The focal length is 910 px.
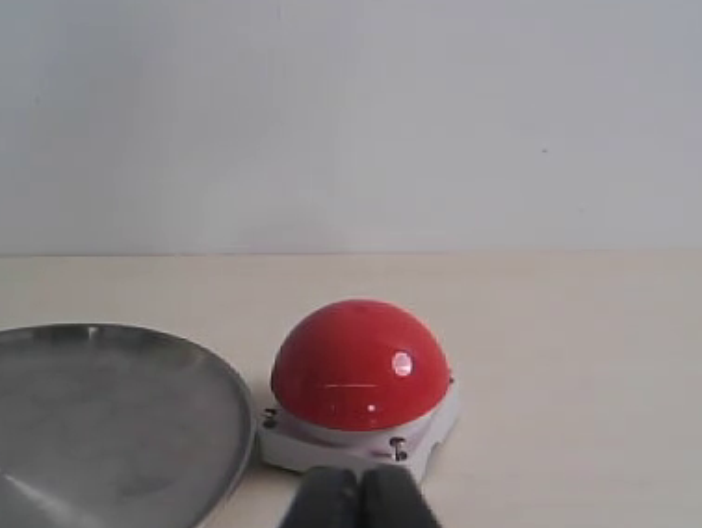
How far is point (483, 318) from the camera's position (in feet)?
2.040

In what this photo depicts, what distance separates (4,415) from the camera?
531mm

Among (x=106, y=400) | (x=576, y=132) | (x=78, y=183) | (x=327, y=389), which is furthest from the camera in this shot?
(x=78, y=183)

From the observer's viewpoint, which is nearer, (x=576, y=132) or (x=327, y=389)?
(x=327, y=389)

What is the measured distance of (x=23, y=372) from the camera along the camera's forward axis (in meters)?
0.570

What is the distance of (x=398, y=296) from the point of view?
0.658m

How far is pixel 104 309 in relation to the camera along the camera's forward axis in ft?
2.166

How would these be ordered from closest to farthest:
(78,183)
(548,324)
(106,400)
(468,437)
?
(468,437) → (106,400) → (548,324) → (78,183)

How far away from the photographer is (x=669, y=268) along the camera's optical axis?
0.685 metres

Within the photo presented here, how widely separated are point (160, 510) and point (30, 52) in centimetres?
38.3

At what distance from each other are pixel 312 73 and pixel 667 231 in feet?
0.969

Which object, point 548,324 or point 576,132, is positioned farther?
point 576,132

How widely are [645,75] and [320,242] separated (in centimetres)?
27.1

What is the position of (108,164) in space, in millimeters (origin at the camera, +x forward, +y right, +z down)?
(711, -187, -77)

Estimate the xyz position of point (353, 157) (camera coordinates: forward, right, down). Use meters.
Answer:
(0.693, 0.002, -0.081)

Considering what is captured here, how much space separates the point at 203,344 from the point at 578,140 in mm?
309

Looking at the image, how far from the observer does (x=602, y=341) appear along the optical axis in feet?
1.923

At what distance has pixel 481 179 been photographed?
69.4 cm

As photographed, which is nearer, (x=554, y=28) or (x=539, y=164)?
(x=554, y=28)

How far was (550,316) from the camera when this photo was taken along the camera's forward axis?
0.621 meters

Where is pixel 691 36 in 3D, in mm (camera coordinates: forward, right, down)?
(633, 233, -156)

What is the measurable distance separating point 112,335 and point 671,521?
0.349m

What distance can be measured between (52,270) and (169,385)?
0.774ft
